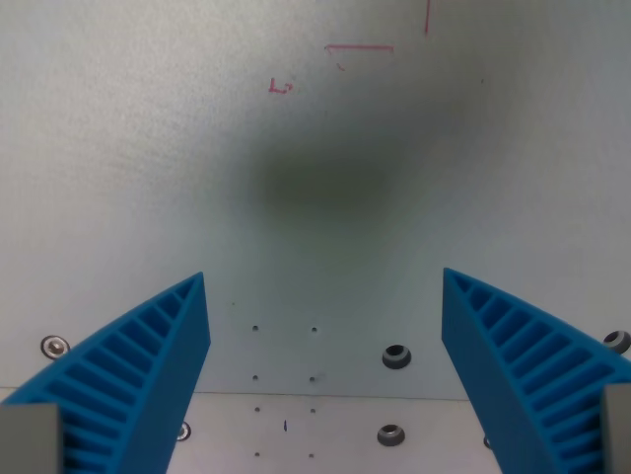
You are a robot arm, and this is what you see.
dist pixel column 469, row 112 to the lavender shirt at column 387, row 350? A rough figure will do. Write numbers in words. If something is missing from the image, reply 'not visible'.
not visible
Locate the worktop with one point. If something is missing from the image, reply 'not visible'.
column 148, row 168
